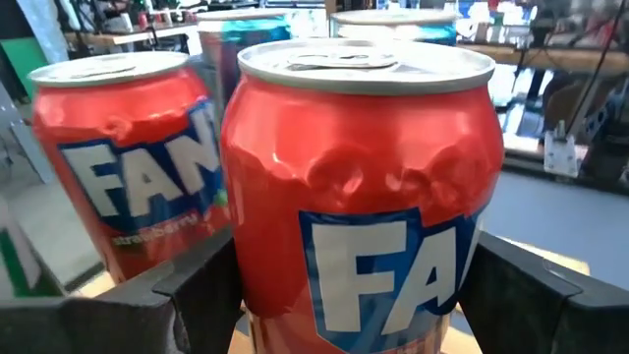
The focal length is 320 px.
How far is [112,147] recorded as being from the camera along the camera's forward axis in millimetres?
111

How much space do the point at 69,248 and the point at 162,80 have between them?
1784mm

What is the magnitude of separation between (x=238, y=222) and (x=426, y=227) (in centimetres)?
4.3

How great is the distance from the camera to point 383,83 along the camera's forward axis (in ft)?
0.181

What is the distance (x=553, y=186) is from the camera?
23.05 inches

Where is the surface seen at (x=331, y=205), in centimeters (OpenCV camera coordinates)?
(0.3, 0.5, 6.0)

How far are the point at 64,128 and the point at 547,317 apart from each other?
148 millimetres

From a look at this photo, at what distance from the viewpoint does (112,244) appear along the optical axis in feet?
0.434

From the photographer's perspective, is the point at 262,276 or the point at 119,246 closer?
the point at 262,276

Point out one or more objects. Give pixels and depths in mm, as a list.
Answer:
- dented red Fanta can [359, 187]: 59 mm
- standing red can [122, 156]: 113 mm

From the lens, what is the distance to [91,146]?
0.110 meters

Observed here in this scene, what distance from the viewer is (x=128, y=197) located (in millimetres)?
120

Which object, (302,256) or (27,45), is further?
(27,45)

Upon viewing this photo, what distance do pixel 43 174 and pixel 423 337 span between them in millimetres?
2590

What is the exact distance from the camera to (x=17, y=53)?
2.372 meters

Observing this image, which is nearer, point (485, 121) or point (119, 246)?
point (485, 121)

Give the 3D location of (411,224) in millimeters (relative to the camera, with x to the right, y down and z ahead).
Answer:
(18, 9, 63)

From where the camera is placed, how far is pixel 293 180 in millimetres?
60
